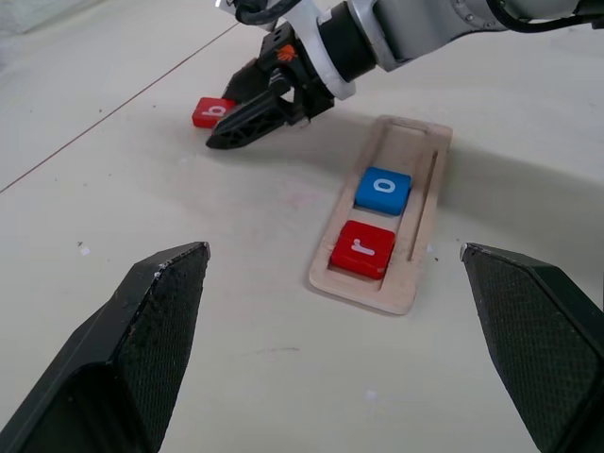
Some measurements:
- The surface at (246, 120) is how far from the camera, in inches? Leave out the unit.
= 10.1
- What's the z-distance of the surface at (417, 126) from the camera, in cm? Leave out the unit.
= 28.2
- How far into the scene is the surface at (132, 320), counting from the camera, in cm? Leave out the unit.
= 6.3
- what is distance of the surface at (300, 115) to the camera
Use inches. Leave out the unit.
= 10.2
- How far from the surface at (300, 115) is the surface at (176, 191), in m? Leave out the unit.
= 0.099
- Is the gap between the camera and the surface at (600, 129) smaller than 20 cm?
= nope
